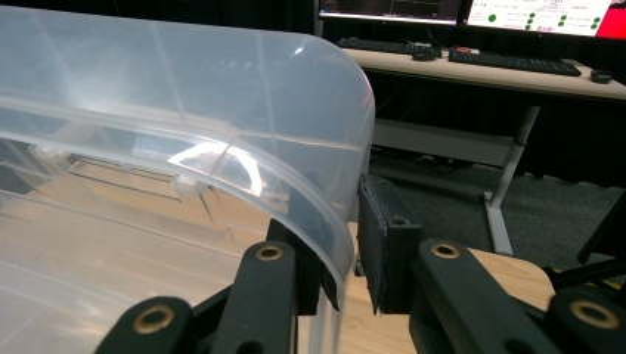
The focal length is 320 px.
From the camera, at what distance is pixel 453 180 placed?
190.4cm

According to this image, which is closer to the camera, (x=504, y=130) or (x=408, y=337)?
(x=408, y=337)

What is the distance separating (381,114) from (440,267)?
1.847 meters

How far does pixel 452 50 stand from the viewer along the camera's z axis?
51.82 inches

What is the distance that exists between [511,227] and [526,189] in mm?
439

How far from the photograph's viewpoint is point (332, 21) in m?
1.497

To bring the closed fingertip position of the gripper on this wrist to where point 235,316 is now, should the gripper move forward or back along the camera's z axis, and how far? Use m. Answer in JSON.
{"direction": "back", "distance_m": 0.060}

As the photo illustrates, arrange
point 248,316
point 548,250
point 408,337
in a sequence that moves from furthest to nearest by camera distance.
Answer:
1. point 548,250
2. point 408,337
3. point 248,316

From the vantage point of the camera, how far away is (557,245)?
1.459m

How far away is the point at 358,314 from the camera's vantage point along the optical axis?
36.3cm

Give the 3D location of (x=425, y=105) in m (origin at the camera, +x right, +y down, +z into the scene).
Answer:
(0.614, -0.388, 1.736)

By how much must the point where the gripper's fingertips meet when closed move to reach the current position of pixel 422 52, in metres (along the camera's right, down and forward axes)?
(0.421, -0.493, 1.132)

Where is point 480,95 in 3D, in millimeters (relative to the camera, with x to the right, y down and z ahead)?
(530, -259, 1007)

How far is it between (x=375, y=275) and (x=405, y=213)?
1.7 cm

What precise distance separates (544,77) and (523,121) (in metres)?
0.453

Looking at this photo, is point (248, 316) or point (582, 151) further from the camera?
point (582, 151)

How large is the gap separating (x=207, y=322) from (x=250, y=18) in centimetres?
202.0

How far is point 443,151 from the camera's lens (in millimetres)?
1644

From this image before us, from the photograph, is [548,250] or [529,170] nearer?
[548,250]

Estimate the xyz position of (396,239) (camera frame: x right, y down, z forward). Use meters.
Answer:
(0.019, 0.014, 0.073)

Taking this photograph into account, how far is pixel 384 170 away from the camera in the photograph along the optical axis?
6.479ft

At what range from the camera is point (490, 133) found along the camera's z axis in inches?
65.05

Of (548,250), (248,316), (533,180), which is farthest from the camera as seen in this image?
(533,180)

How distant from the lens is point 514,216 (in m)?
1.632

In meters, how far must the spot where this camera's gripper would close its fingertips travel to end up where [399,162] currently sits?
2.032

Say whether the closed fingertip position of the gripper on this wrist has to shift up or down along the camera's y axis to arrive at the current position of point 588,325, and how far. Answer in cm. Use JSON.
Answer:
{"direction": "down", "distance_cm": 1.7}

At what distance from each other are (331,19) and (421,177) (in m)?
1.024
